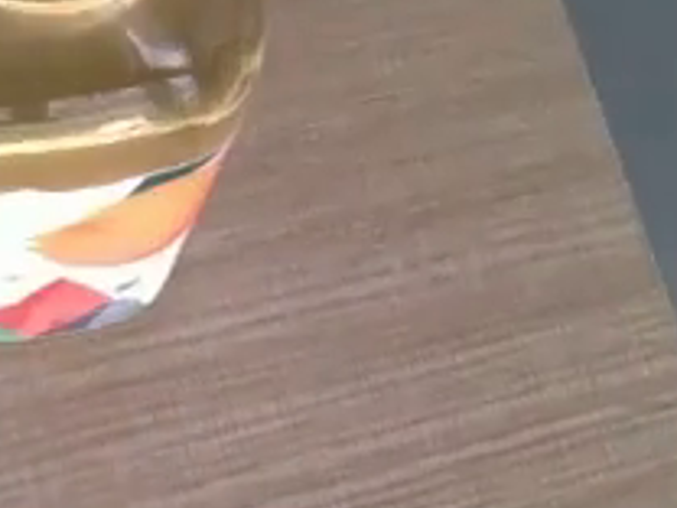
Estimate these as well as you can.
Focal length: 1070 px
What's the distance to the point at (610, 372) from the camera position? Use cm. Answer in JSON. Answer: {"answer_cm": 30.3}
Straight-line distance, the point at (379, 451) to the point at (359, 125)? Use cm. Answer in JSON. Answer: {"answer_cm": 9.2}
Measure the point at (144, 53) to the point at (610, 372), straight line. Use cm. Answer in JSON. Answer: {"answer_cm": 20.3}
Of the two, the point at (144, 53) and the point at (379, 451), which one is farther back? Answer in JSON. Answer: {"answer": "point at (379, 451)"}
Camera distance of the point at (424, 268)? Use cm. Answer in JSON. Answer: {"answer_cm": 29.7}
